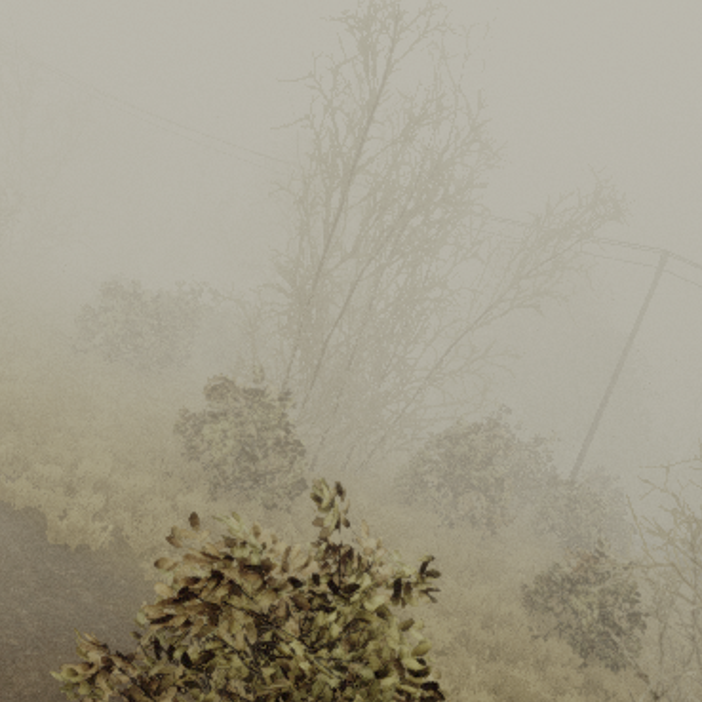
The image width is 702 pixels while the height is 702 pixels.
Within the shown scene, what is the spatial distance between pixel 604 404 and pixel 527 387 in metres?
21.8

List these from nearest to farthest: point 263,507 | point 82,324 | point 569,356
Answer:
point 263,507
point 82,324
point 569,356

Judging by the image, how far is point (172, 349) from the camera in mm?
22440

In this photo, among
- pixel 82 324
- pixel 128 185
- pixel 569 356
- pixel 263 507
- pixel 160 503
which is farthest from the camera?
pixel 128 185

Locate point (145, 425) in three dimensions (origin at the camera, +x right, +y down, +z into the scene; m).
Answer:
(-4.54, 1.72, 14.36)

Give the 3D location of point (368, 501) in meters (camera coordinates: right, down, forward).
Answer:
(0.50, 3.77, 15.05)

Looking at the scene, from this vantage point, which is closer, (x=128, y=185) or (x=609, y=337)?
(x=609, y=337)

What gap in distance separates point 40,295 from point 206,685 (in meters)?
28.6

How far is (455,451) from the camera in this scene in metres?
16.9

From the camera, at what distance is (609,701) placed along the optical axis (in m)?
8.82

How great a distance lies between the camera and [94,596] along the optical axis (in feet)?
24.6

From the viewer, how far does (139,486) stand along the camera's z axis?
10.2 m

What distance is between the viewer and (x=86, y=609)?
717 cm

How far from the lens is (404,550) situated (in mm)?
11615

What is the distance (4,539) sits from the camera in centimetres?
806

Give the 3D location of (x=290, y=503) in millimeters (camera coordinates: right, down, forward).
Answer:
(-1113, 2993, 11964)

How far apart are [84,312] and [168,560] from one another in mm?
17984

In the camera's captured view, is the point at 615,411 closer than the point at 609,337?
Yes

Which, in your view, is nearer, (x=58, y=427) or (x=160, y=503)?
(x=160, y=503)
